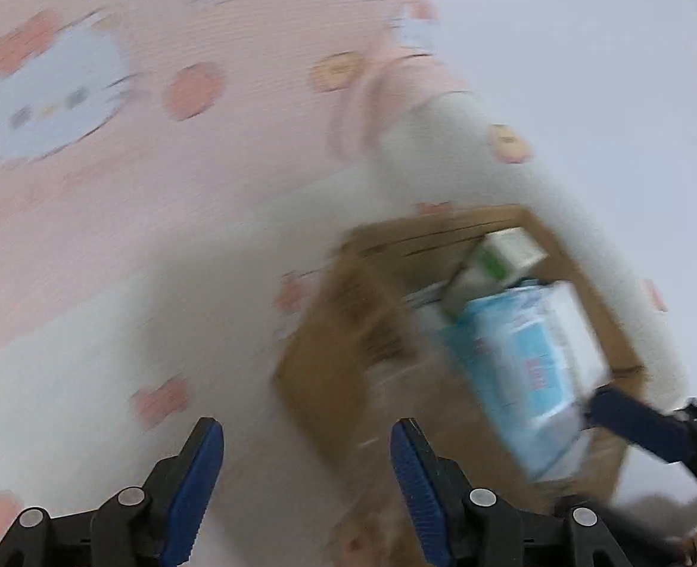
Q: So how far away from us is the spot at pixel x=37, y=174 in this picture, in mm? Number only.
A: 249
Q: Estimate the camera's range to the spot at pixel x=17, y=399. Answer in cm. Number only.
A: 22.7
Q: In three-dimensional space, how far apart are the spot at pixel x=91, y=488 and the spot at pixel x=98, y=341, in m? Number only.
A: 0.143
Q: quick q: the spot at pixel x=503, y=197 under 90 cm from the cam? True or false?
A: true
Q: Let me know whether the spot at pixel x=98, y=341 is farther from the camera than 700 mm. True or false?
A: false
